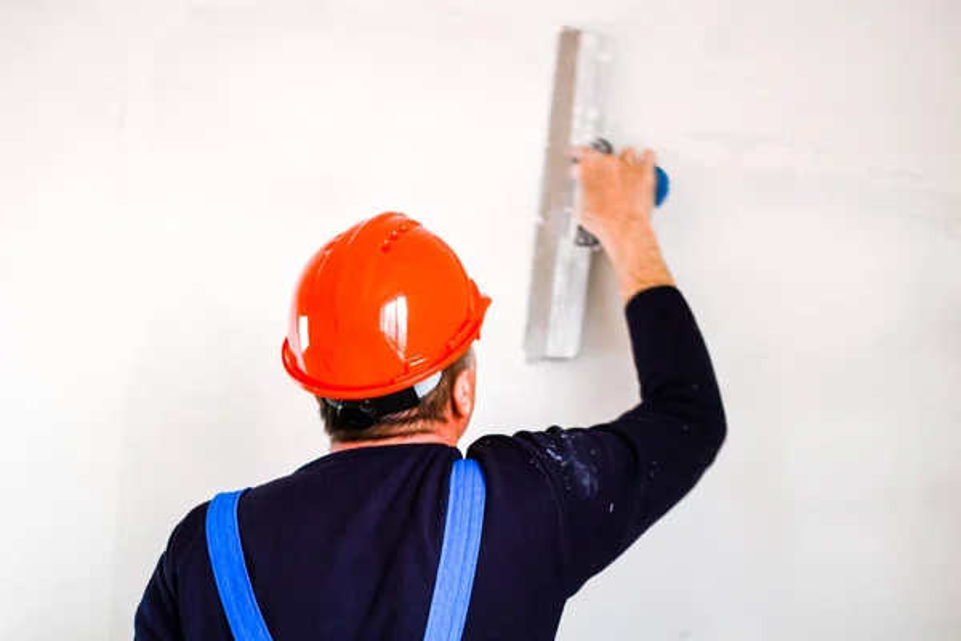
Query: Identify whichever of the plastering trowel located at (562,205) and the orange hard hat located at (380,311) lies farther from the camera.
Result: plastering trowel
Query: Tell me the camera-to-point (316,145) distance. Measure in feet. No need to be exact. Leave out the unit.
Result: 5
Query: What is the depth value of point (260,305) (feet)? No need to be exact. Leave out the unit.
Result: 5
